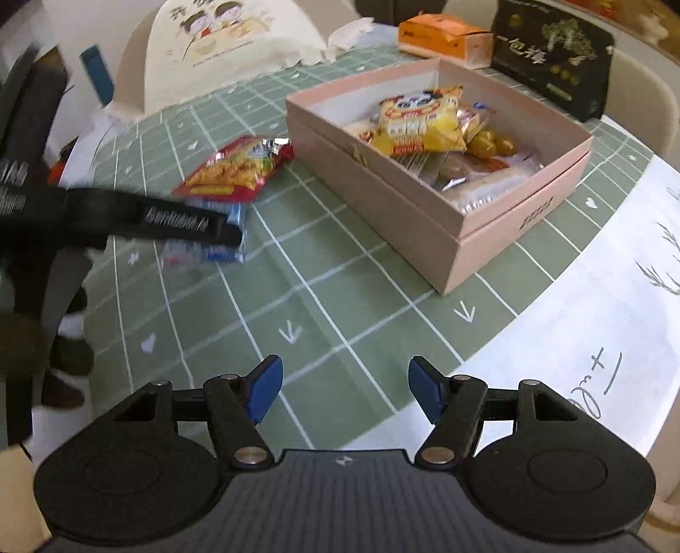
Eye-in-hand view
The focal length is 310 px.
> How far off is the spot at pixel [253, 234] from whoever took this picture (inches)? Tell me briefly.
It's about 8.1 inches away.
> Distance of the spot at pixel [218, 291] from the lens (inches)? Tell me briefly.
It's about 7.1 inches away.
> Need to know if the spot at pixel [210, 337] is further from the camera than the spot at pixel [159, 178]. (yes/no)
no
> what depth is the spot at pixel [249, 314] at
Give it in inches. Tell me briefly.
Depth: 6.7 inches.
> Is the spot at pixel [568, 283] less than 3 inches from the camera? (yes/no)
no
